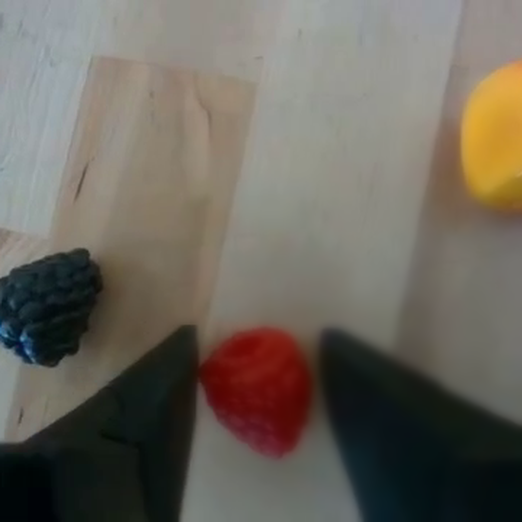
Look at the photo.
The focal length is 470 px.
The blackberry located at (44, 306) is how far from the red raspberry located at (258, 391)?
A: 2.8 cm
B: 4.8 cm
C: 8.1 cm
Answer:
B
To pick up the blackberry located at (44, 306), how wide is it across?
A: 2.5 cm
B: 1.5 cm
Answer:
A
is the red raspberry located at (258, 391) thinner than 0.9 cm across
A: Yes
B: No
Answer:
B
